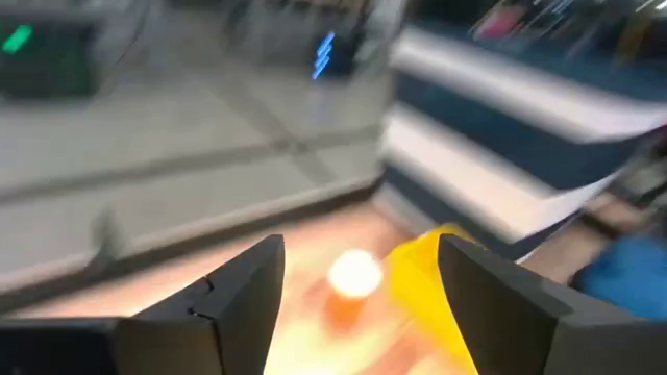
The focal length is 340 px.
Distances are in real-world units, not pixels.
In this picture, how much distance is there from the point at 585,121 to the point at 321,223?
32.7 centimetres

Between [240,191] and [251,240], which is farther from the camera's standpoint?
[240,191]

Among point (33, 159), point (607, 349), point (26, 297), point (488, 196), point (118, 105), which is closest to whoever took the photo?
point (607, 349)

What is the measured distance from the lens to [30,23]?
2.04 meters

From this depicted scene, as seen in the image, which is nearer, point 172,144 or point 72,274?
point 72,274

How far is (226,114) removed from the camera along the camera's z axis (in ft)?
9.28

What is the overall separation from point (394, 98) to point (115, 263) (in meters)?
0.40

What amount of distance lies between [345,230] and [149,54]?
11.993ft

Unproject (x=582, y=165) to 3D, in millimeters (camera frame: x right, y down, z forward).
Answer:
(223, -24, 304)

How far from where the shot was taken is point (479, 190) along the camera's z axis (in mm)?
401

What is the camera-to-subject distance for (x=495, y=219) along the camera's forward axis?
0.39 meters

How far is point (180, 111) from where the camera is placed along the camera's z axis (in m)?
2.69

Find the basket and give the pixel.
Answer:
(433, 276)

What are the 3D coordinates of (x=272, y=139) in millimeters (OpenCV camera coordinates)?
(-502, -409, 2662)

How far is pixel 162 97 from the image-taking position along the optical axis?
2.81m

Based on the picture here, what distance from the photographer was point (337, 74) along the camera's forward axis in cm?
412.4

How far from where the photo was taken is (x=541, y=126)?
32.4 cm

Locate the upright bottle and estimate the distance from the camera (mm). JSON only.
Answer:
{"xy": [353, 276], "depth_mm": 328}

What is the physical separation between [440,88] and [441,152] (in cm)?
8.1
